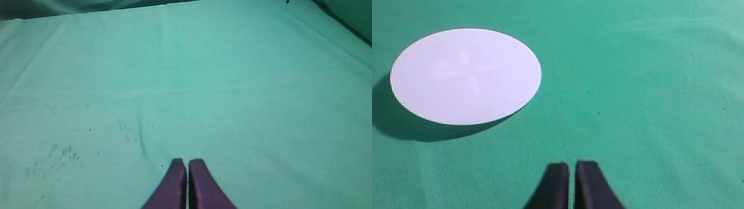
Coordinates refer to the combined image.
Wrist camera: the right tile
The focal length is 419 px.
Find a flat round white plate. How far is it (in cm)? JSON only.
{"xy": [466, 76], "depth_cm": 34.3}
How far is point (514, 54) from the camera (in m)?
0.366
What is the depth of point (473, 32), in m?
0.386
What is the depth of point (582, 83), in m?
0.340
